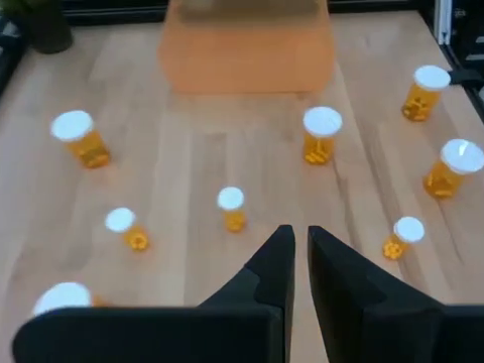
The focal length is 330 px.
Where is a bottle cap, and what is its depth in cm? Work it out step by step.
Location: (66, 296)
Opposite edges: (36, 301), (89, 292)
Apparent size = √((89 - 36)² + (301 - 292)²) = 54 px
True size ≈ 4.3 cm
Distance from the camera = focal length × true size / apparent size = 330 × 4.3 / 54 = 26.3 cm
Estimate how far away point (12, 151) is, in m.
0.441
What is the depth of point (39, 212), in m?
0.391
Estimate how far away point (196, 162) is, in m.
0.432
